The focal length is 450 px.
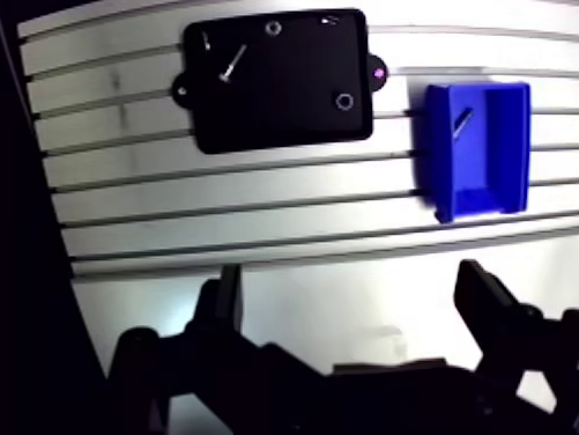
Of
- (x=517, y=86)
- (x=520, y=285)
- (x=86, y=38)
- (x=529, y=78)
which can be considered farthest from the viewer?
(x=520, y=285)

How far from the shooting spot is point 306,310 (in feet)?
1.917

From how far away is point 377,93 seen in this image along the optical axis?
0.490 m

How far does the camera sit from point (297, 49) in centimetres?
46.6

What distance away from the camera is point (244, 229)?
54.6 cm

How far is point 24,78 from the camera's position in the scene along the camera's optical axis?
468 millimetres

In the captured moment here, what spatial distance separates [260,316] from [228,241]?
0.114 meters

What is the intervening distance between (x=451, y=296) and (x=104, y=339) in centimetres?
50.0

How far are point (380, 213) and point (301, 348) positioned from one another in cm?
22.1

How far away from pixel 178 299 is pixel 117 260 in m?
0.097

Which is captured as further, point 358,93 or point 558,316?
point 558,316

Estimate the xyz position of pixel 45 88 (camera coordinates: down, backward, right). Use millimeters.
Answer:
(-160, -469, -298)

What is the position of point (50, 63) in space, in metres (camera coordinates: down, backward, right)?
(-0.188, -0.457, -0.288)

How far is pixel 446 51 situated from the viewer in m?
0.471

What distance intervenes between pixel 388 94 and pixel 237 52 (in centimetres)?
17.8

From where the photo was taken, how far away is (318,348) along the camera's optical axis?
1.997ft

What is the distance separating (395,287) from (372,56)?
29.8 cm

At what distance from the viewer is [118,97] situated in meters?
0.483

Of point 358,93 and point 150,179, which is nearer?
point 358,93

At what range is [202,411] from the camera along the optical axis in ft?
2.116

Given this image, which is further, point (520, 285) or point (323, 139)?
point (520, 285)

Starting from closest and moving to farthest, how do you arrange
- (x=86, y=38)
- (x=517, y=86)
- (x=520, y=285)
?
(x=517, y=86) → (x=86, y=38) → (x=520, y=285)

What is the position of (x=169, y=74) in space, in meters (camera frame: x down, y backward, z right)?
(-0.163, -0.473, -0.135)
